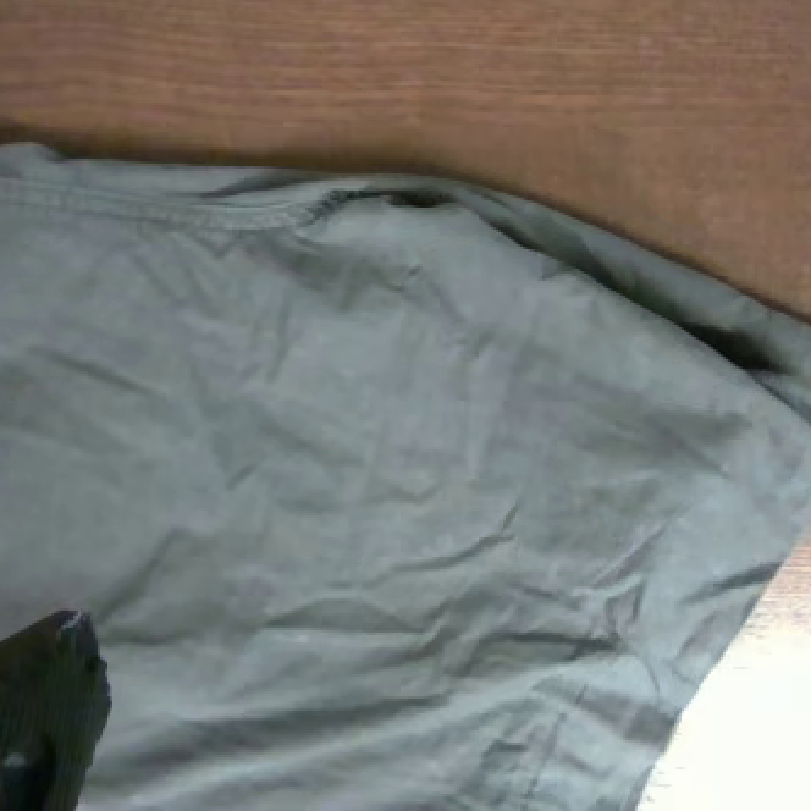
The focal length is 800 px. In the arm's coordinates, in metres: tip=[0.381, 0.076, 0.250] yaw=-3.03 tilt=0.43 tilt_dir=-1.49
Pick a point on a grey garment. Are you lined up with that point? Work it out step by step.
Grey garment: at (345, 423)
Going straight down, the gripper lands at: (466, 446)
Offset right in the image ≈ -0.054 m
Offset up in the image ≈ 0.010 m
Image right, in the arm's axes = (cos(yaw), sin(yaw)) = (cos(-3.03), sin(-3.03)) = (-0.994, -0.111)
Image up, in the arm's axes = (-sin(yaw), cos(yaw)) = (0.111, -0.994)
Move = offset right × image right + offset up × image up = -0.054 × (-0.994, -0.111) + 0.010 × (0.111, -0.994) = (0.055, -0.004) m
Goal = tip + move = (0.381, 0.076) + (0.055, -0.004) = (0.436, 0.072) m
Distance to move = √(0.055² + (-0.004)²) = 0.055 m
Lined up (within 0.02 m)? 0.055 ≥ 0.02, so no
